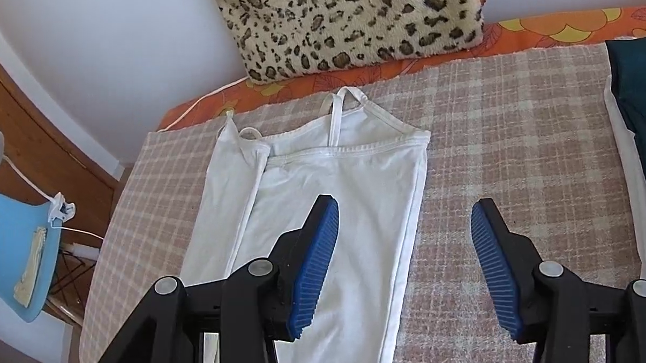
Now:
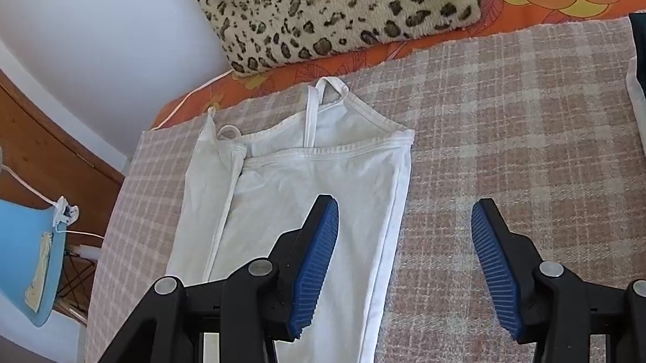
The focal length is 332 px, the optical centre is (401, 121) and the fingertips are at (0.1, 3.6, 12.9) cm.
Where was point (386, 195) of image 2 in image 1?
[408, 184]
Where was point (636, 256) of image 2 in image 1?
[614, 229]
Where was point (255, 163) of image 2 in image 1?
[278, 160]
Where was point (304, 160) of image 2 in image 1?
[329, 158]
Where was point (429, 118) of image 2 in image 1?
[441, 123]
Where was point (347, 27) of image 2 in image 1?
[365, 44]
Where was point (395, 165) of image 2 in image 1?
[415, 159]
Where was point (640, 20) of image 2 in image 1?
[614, 45]
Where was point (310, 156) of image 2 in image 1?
[334, 154]
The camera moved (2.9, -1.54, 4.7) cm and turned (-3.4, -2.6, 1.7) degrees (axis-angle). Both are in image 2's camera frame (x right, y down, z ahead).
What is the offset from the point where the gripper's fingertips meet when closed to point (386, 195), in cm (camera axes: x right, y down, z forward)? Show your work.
Same point in image 1: (408, 184)
Lens distortion: small
Corrected for the turn = (408, 184) rotated by (3.4, 2.6, -1.7) degrees = (425, 163)
Parallax in x = 425 − 386 = 39 px
Pixels from centre = 425 − 401 = 24 px
Depth = (focal length × move right − pixels from centre × move ahead) ÷ parallax = (332 × 2.9 − 24 × 4.7) ÷ 39 = (962.8 − 112.8) ÷ 39 = 850 ÷ 39 = 21.8 cm
Right of the camera = (x − centre x) × depth ÷ focal length = (386 − 401) × 21.8 ÷ 332 = -1.0 cm
Down from the camera = (y − centre y) × depth ÷ focal length = (195 − 121) × 21.8 ÷ 332 = 4.9 cm
From the fingertips = (right, down, depth) − fingertips = (-1.0, 4.9, 21.8) − (0.1, 3.6, 12.9) = (-1.1, 1.3, 8.9) cm
Is that point where the fingertips would close? no
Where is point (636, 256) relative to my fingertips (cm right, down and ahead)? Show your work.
Same point in image 1: (614, 229)
Lens distortion: too large to triangulate
Depth by eye ≈ 13.9 cm
Right of the camera ≈ 13.2 cm
Down from the camera ≈ 7.5 cm
From the fingertips = (right, down, depth) − fingertips = (13.2, 7.5, 13.9) − (0.1, 3.6, 12.9) = (13.1, 3.9, 1.0) cm
Is that point where the fingertips would close? no
